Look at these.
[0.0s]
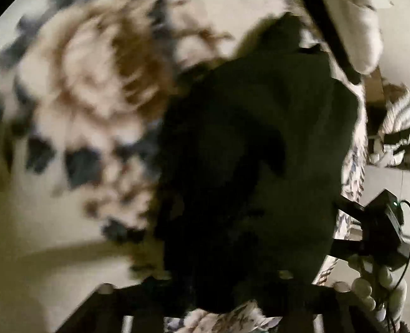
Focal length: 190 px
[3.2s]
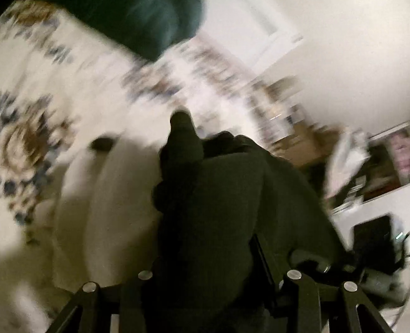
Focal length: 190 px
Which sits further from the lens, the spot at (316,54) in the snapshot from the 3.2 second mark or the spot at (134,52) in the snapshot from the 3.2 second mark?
The spot at (316,54) in the snapshot from the 3.2 second mark.
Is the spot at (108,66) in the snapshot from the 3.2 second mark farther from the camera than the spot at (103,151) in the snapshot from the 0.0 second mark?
Yes.
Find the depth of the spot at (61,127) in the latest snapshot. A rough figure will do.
About 24 centimetres.
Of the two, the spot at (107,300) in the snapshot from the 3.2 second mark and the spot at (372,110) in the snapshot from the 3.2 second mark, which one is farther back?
The spot at (372,110) in the snapshot from the 3.2 second mark.
